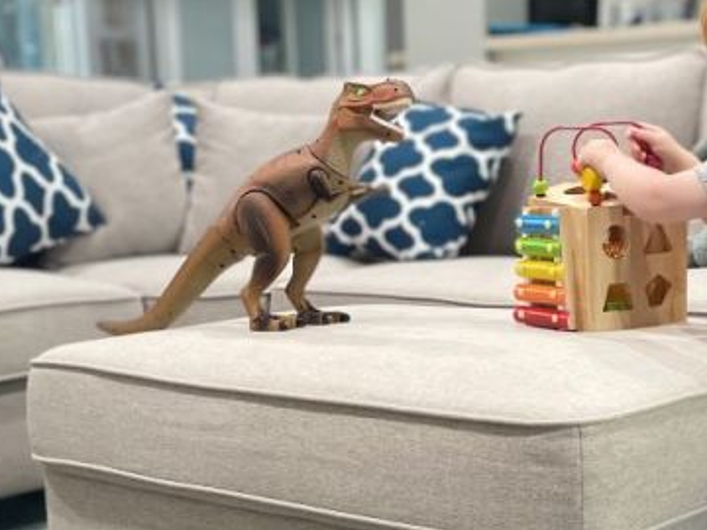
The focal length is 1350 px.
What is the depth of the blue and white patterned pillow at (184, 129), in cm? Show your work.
Edges: (184, 93), (184, 174)
Real size: about 19.6 cm
Size in the image = 174 - 93 = 81 px
Distance from the camera = focal length * real size / size in the image = 1350 * 19.6 / 81 = 326.7 cm
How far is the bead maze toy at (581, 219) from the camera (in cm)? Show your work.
Edges: (599, 123), (599, 331)
Real size: about 25.4 cm
Size in the image = 331 - 123 = 208 px
Distance from the camera = focal length * real size / size in the image = 1350 * 25.4 / 208 = 164.9 cm
